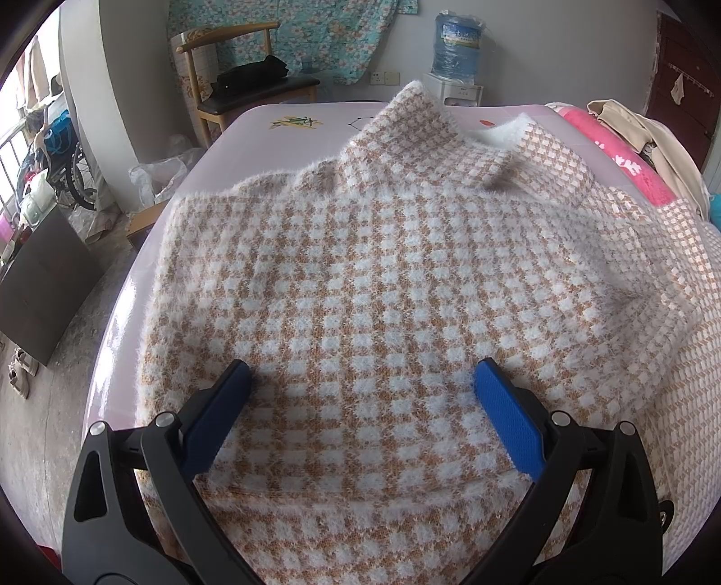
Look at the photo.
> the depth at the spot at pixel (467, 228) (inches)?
Approximately 5.9 in
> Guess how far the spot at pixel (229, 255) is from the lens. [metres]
Approximately 0.136 m
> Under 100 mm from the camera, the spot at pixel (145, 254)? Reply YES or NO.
NO
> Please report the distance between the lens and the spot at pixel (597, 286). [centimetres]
Approximately 11.5 cm
